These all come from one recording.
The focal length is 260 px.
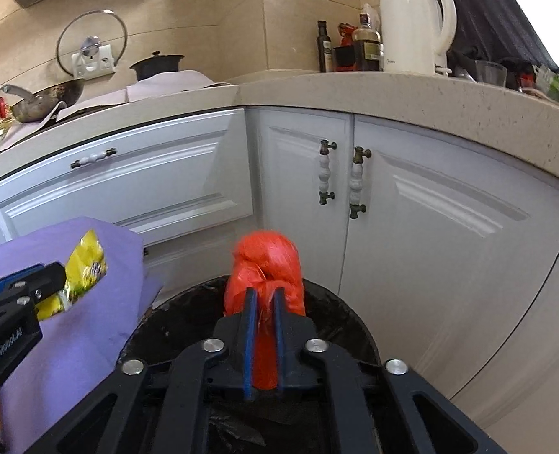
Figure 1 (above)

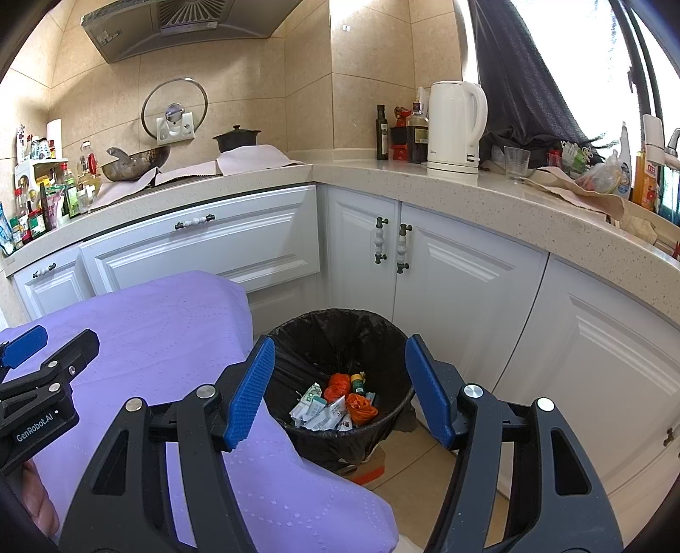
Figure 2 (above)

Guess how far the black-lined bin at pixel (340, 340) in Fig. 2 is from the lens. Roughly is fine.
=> 0.52 m
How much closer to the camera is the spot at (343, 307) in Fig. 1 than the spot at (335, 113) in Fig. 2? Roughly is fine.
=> 0.58 m
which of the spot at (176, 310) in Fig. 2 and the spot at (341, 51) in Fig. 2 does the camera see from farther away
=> The spot at (341, 51) in Fig. 2
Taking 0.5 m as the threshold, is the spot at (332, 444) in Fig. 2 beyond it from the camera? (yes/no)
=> No
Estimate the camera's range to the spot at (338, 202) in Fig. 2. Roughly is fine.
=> 0.79 m
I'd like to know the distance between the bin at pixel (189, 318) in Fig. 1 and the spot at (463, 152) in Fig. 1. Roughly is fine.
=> 0.39 m
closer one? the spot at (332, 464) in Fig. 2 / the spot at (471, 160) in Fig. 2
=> The spot at (332, 464) in Fig. 2
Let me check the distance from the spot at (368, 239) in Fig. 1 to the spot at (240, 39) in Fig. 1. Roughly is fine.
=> 0.87 m
